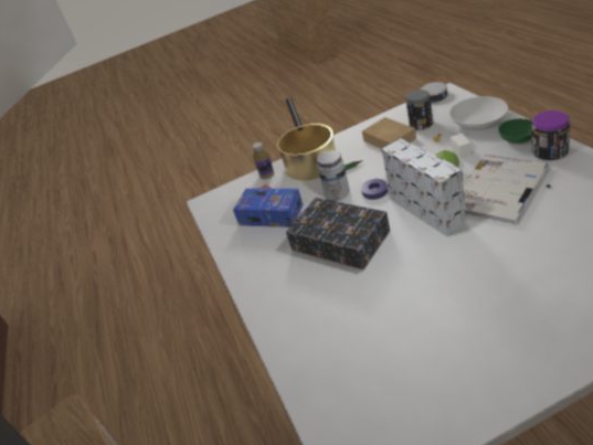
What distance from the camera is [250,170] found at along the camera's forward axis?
296.5cm

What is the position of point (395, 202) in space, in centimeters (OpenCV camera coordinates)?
(25.8, -5.3, 141.5)

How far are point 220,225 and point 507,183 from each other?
0.765 m

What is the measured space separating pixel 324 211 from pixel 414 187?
0.229 metres

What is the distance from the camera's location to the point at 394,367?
3.443 ft

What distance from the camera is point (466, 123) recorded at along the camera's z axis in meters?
1.622

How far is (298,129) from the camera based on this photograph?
5.468 ft

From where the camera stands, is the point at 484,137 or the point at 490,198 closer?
the point at 490,198

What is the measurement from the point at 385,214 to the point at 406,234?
7.3 cm

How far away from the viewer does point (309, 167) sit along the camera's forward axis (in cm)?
156.4

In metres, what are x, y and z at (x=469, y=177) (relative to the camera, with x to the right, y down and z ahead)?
(0.446, -0.118, 1.407)

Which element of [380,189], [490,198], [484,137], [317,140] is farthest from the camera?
[317,140]

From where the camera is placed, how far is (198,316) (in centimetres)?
219.4

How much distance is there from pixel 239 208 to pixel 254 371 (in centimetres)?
72.7

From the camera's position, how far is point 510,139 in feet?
4.807

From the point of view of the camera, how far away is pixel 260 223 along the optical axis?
1472mm

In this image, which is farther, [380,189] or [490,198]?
[380,189]
